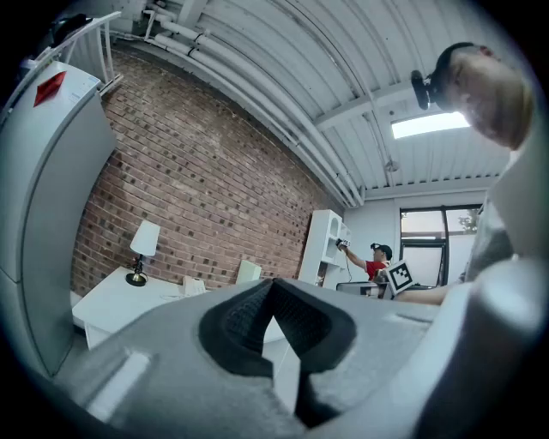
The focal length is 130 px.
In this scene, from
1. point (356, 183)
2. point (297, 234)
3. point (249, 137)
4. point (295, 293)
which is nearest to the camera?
point (295, 293)

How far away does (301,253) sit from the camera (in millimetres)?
1707

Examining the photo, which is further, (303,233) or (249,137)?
(303,233)

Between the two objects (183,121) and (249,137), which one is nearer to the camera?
(183,121)

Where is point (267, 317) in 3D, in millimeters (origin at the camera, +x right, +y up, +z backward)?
(-6, -86, -95)

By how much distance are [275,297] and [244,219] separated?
1.122 meters

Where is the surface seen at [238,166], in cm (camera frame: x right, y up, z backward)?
(-32.9, 48.6, -114.8)

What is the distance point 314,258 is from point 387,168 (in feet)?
6.147

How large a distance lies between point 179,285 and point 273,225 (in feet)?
3.368

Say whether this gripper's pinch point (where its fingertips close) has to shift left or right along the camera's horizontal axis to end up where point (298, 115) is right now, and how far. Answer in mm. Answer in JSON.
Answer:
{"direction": "right", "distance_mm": 245}

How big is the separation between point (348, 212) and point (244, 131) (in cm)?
256.5

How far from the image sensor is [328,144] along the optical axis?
4.478ft

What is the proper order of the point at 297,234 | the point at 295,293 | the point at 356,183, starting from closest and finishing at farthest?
the point at 295,293 → the point at 297,234 → the point at 356,183

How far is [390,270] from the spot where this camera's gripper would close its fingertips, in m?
0.309

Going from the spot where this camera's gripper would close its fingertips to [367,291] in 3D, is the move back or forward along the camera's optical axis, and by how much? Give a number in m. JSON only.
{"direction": "forward", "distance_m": 0.142}

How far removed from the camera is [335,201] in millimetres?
2451

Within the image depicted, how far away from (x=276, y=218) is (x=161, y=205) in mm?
1076

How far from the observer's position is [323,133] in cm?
154.1

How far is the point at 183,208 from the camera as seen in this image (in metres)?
0.854

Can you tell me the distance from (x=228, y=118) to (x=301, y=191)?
48.54 inches

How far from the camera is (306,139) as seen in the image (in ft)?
4.503

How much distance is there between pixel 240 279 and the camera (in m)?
1.065

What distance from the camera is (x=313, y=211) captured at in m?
1.900

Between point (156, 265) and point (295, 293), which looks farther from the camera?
point (156, 265)

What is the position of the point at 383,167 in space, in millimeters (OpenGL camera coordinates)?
(1896, 878, -1756)

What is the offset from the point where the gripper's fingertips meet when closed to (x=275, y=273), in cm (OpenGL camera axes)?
(1.4, -58.4, -130.3)

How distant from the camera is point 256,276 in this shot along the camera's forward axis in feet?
3.176
